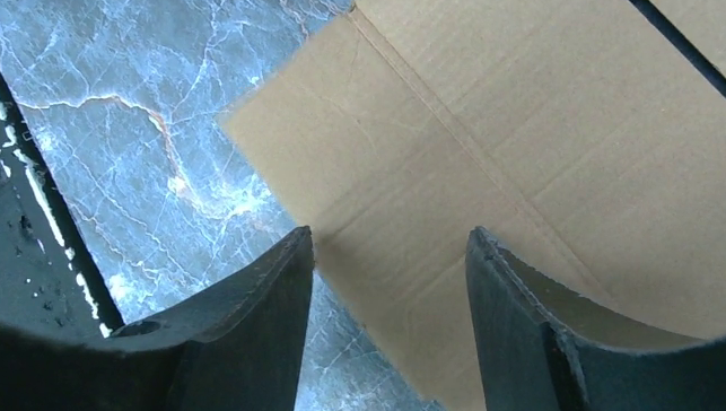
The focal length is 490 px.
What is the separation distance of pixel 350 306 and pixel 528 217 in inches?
2.55

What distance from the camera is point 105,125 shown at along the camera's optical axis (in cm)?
18.8

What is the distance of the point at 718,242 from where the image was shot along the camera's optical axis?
13.7cm

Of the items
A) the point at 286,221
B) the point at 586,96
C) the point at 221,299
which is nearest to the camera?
the point at 221,299

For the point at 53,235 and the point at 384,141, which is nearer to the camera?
the point at 384,141

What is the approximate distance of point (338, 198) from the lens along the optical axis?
0.539 ft

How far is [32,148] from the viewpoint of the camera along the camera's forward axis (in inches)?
7.66

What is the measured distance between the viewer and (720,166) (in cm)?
13.6

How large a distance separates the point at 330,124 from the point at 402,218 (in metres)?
0.040

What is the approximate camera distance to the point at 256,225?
0.569 feet

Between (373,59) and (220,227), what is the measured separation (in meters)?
0.079

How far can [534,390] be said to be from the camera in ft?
0.251

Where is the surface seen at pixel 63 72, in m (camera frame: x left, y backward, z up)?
(0.115, -0.192, 0.051)

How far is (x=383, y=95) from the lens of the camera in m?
0.160

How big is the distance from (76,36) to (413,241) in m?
0.152

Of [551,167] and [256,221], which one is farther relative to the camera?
[256,221]

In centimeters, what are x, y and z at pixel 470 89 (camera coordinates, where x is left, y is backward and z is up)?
(-3.5, -15.3, 3.7)

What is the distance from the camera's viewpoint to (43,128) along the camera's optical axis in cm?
19.4

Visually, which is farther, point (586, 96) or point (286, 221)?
point (286, 221)

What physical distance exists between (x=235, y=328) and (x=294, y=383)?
50 millimetres

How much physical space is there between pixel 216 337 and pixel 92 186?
0.144m

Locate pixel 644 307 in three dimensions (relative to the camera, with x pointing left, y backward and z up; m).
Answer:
(-0.085, -0.142, -0.031)

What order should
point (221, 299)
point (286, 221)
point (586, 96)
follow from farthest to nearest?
point (286, 221) → point (586, 96) → point (221, 299)
